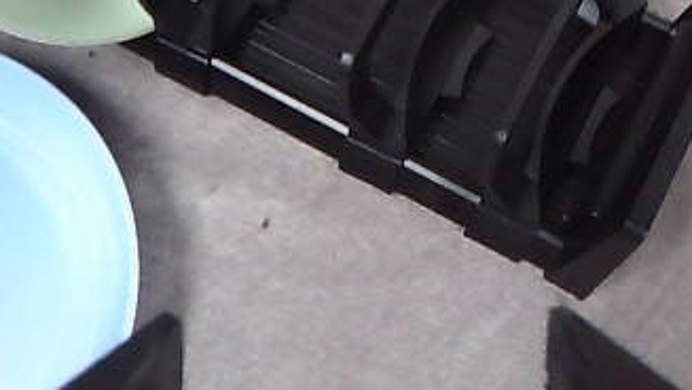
<question>Gripper aimed at the black plastic dish rack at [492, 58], within 40 millimeters? True or false?</question>
<answer>false</answer>
<question>how much further does the gripper need to advance to be level with the black plastic dish rack
Answer in mm. A rough figure will do. Number only.</question>
<answer>236</answer>
